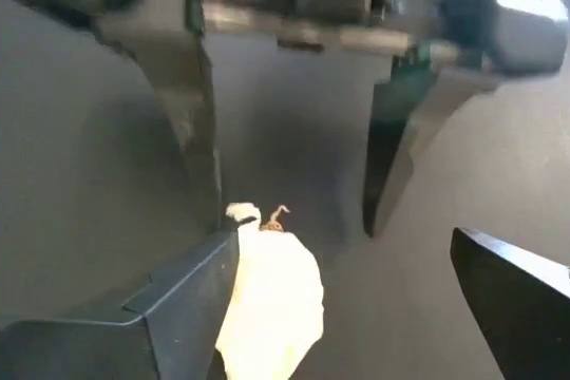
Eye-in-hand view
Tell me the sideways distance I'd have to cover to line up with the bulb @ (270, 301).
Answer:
0.027m left
